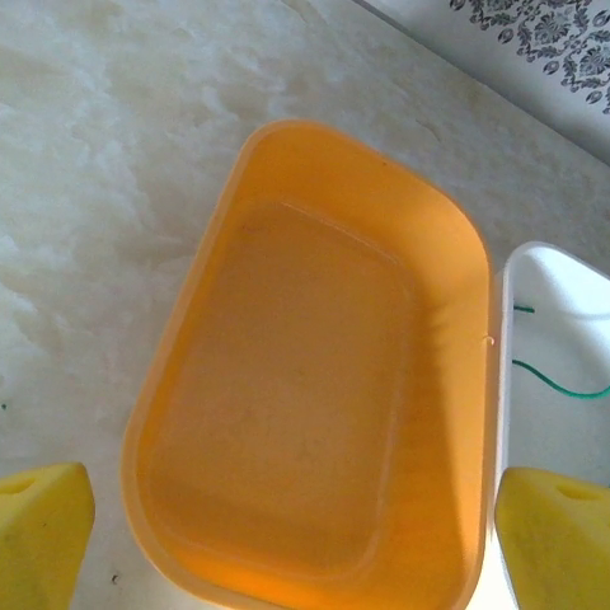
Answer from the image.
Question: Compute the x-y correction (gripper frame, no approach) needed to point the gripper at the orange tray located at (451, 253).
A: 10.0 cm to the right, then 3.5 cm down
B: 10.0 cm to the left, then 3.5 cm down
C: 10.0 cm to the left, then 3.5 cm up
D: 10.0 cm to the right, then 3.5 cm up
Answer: A

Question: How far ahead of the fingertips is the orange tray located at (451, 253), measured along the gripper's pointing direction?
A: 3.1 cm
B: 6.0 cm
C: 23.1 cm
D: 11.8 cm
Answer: C

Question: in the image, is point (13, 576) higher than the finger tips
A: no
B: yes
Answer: A

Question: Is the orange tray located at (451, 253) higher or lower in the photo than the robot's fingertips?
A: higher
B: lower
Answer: A

